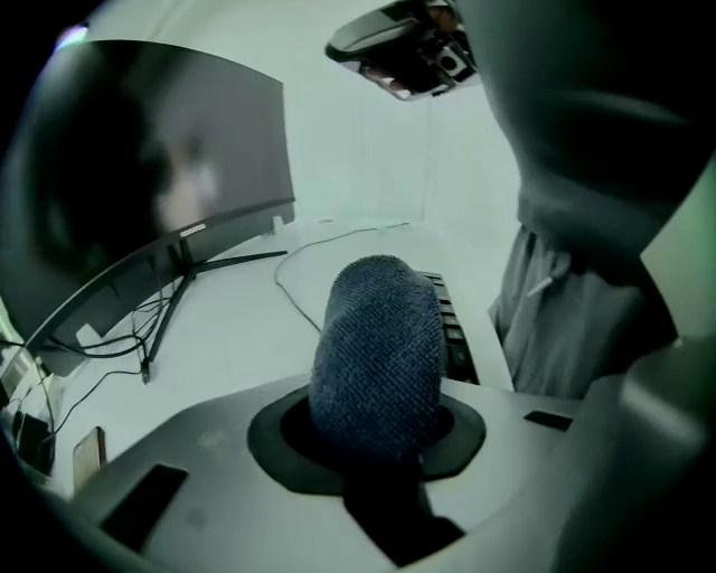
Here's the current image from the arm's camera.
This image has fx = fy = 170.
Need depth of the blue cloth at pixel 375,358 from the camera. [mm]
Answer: Looks like 62 millimetres.
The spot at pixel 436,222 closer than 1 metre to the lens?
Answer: Yes
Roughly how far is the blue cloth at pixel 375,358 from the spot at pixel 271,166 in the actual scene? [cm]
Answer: Around 47.7 centimetres, point to point.
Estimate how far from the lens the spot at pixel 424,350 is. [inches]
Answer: It's 2.5 inches away.
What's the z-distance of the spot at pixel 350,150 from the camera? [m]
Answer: Estimated at 0.602 metres.
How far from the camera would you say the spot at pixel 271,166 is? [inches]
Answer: Maybe 13.2 inches.
